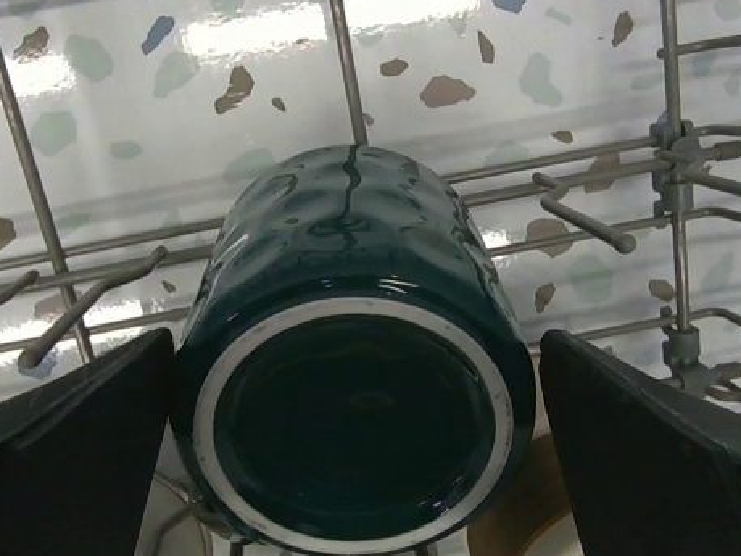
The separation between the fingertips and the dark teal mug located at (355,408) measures 2cm.
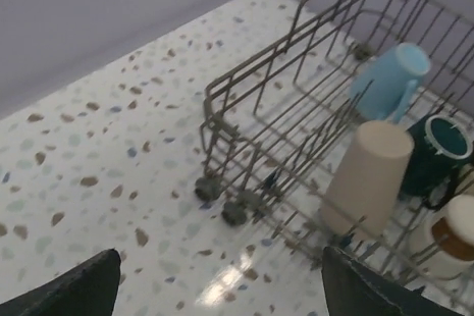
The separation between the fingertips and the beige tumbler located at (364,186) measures 32cm.
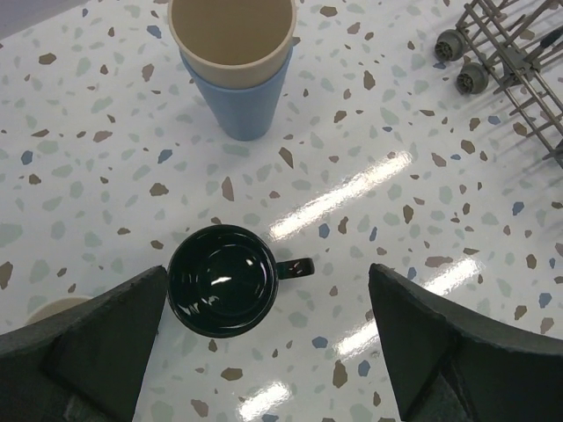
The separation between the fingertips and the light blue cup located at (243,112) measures 18cm.
